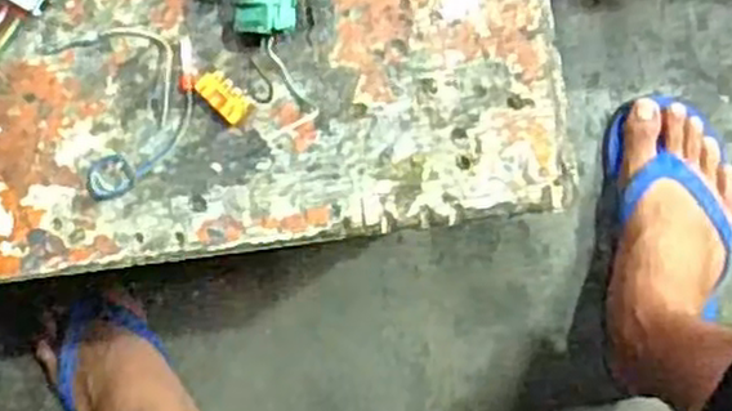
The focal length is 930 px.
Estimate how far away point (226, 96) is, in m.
0.363
